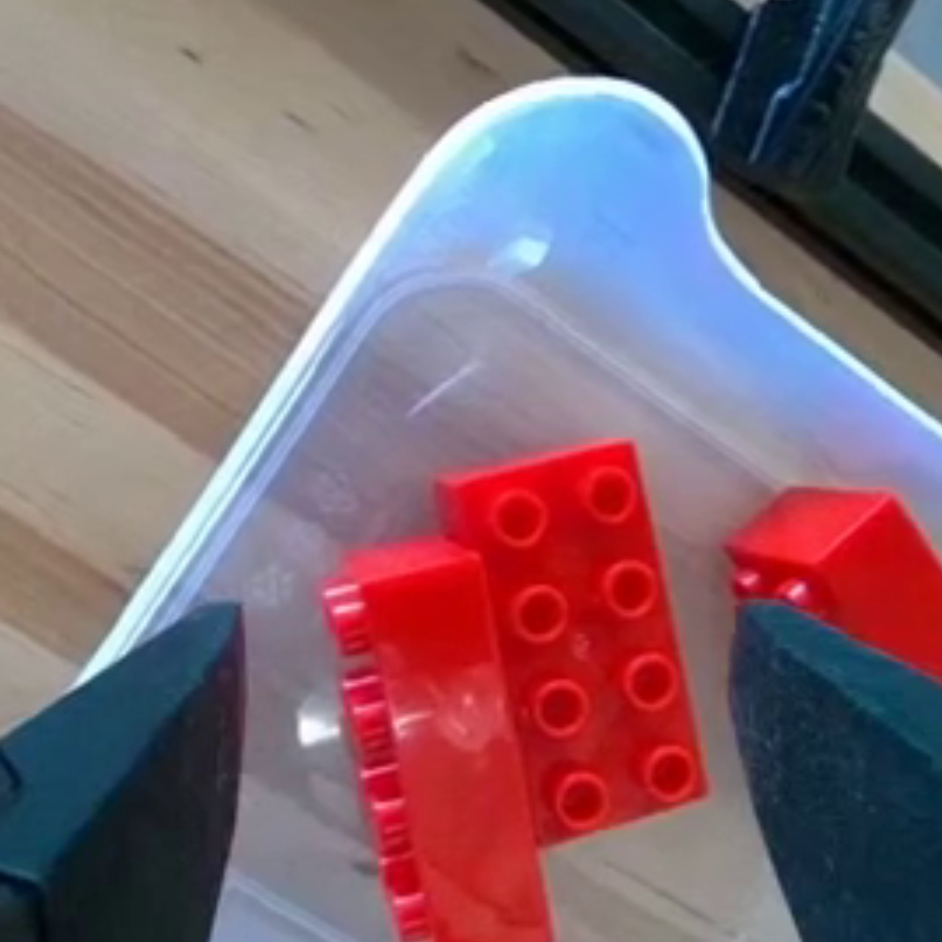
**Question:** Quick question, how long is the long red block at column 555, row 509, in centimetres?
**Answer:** 6.2 centimetres

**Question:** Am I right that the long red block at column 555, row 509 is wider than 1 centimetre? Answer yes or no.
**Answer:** yes

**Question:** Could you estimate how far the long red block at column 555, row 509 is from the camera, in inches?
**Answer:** 7.4 inches

